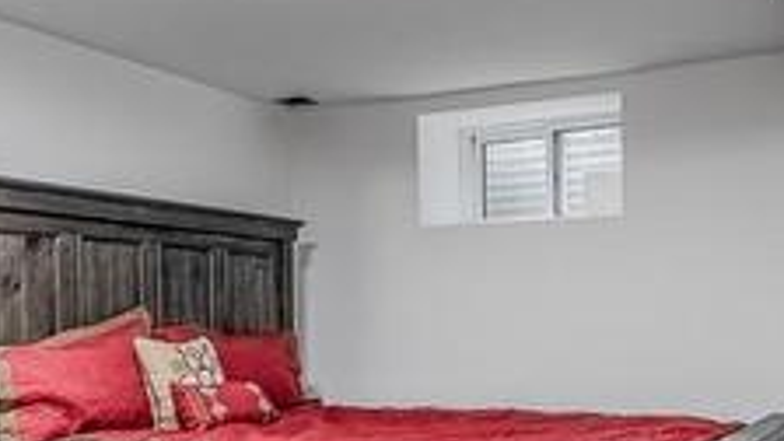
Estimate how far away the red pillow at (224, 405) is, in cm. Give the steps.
Opposite edges: (173, 407), (272, 402)
Physical size ≈ 34.3 cm
Size in pixels = √((272 − 173)² + (407 − 402)²) = 99 px
Focal length ≈ 980 px
Depth = focal length × physical size / size in pixels = 980 × 34.3 / 99 = 339.5 cm
